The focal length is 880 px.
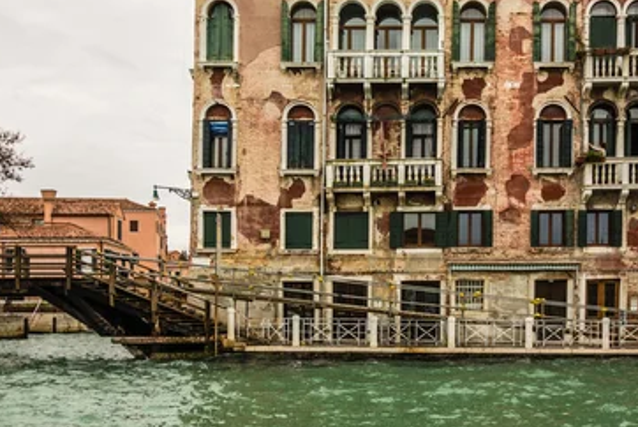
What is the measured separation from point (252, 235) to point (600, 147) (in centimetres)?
1105

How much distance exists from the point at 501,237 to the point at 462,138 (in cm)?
327

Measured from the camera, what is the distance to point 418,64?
26579 mm

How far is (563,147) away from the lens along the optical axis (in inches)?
1060

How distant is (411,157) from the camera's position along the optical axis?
27.2 meters

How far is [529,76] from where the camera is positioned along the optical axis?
88.4 feet

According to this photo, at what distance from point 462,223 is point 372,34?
6.48 meters

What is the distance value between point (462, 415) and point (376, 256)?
11957mm

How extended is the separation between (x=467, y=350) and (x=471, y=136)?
24.8ft

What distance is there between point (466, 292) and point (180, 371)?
9.83 metres

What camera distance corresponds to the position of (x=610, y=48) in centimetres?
2630

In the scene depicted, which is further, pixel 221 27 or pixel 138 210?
pixel 138 210

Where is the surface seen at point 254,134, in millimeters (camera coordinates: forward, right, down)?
(27468, -1994, -2440)

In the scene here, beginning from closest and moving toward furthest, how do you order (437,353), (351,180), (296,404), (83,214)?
(296,404)
(437,353)
(351,180)
(83,214)

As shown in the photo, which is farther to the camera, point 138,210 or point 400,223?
point 138,210

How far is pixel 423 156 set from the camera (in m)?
27.4

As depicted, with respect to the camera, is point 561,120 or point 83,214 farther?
point 83,214

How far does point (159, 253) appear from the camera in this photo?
73.0 meters

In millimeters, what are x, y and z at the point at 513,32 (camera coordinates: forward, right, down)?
(27031, 6035, -5597)

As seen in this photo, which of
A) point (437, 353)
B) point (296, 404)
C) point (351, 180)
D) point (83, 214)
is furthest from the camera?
point (83, 214)

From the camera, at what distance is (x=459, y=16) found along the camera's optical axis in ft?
88.9

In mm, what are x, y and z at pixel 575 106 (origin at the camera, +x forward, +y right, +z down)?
(26820, 7876, -3273)

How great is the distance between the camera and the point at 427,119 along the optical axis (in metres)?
27.2
